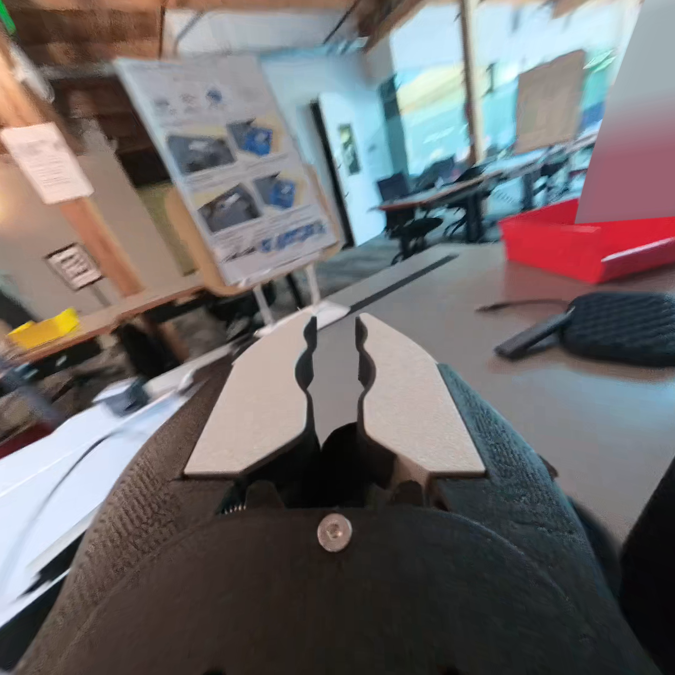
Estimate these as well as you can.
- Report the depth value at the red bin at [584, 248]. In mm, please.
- 508 mm or so.
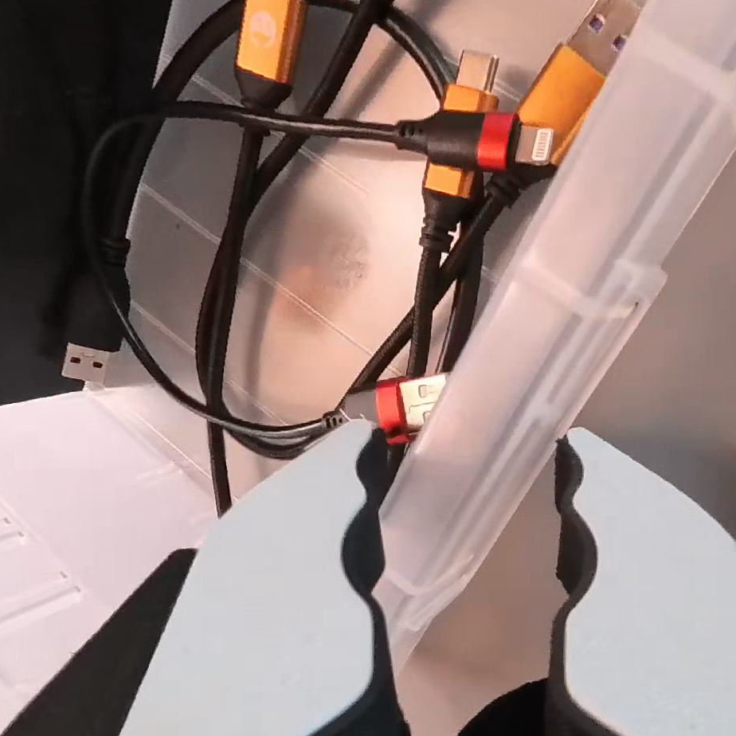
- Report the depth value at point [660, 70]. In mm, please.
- 93 mm or so.
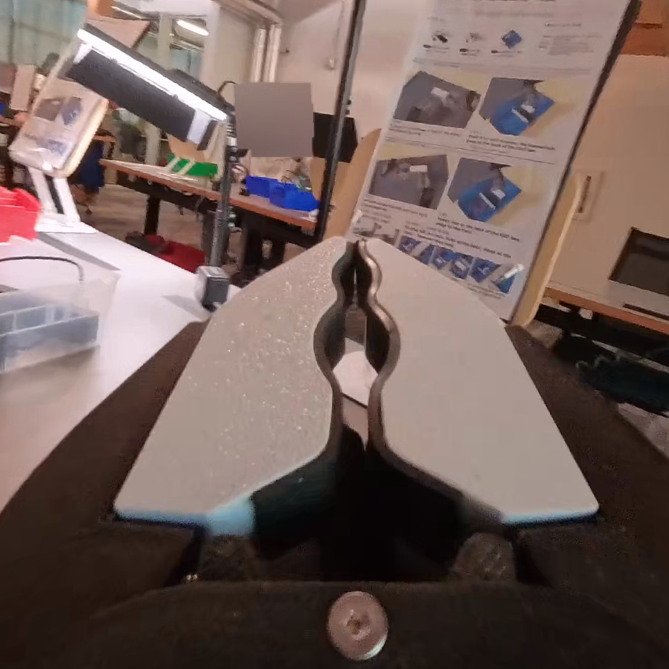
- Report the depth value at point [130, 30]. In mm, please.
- 1235 mm or so.
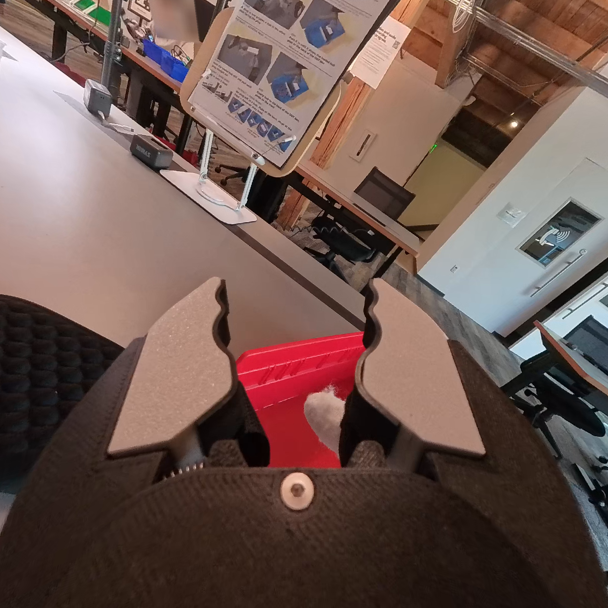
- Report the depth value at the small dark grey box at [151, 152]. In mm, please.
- 640 mm or so.
